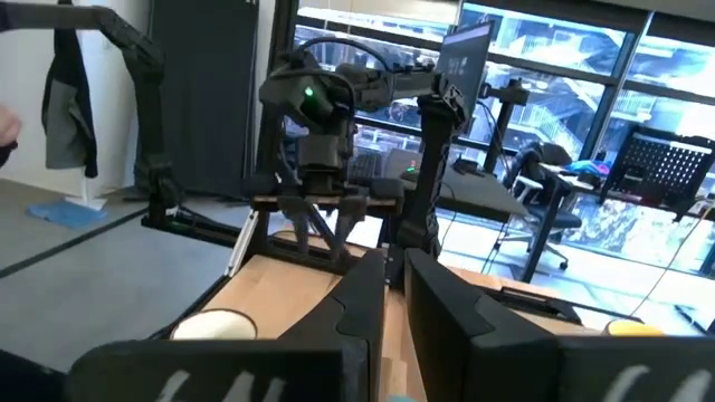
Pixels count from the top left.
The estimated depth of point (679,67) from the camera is 344 cm.
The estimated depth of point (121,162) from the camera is 323 cm.
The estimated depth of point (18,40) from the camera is 260 cm.
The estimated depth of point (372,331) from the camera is 6 cm.
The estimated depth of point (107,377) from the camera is 4 cm.
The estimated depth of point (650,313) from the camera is 289 cm.
